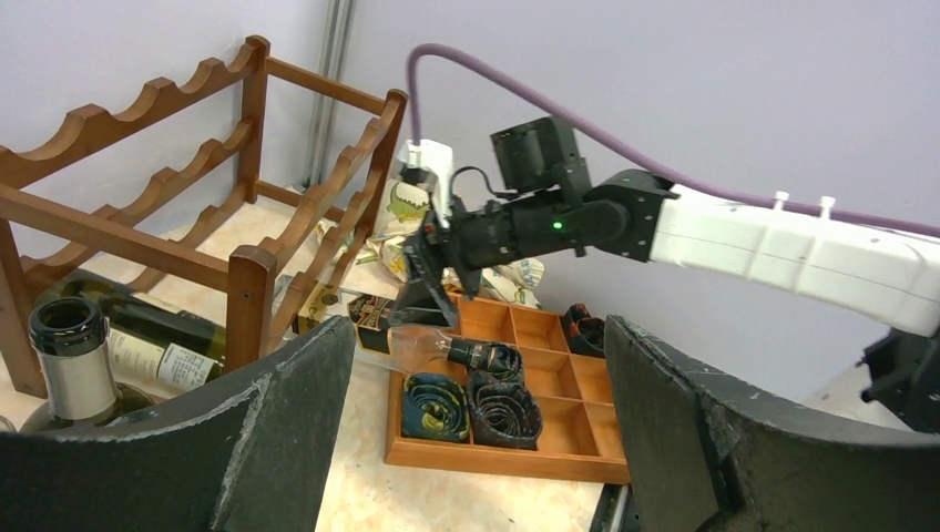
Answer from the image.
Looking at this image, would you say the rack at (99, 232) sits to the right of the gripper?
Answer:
No
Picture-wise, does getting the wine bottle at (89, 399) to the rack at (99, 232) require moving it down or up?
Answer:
Up
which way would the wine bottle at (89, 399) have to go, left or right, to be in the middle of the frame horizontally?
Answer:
Right
